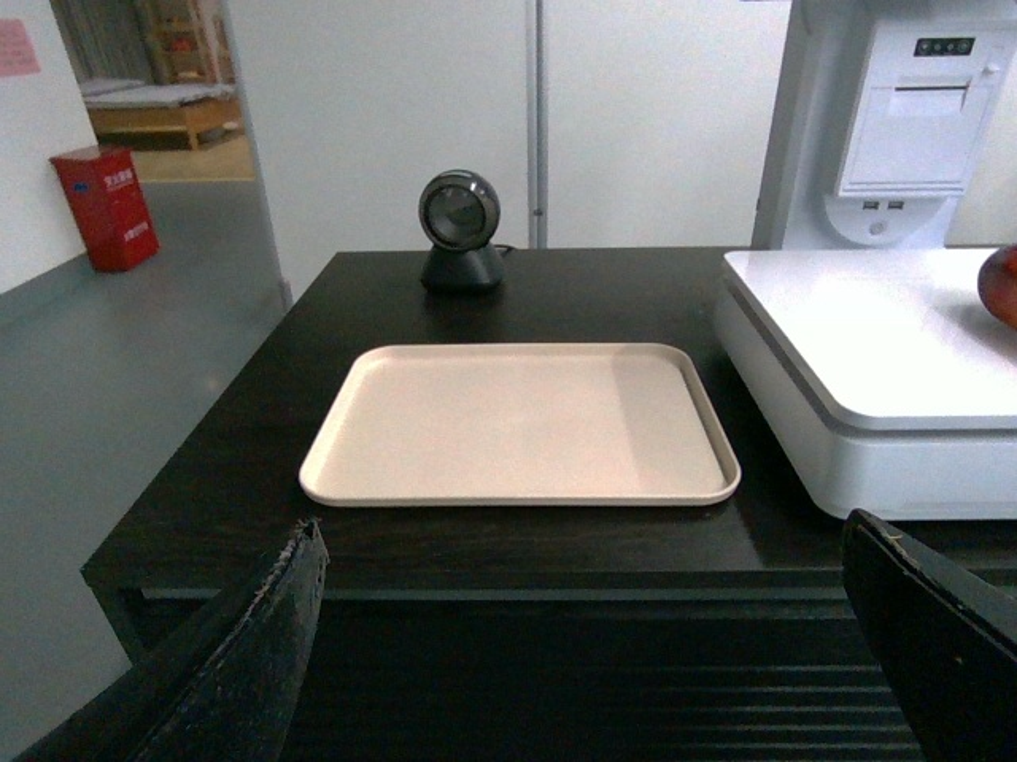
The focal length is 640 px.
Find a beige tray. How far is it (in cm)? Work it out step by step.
Position in the image: (471, 424)
Opposite edges: (323, 426), (718, 423)
Apparent span = sqrt((718 - 323)^2 + (426 - 423)^2) = 395 px
Actual span: about 30.2 cm
Distance from the camera = focal length * actual span / apparent span = 640 * 30.2 / 395 = 48.9 cm
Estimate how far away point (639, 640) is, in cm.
38.2
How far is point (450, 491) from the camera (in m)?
0.437
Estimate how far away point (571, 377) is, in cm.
56.8
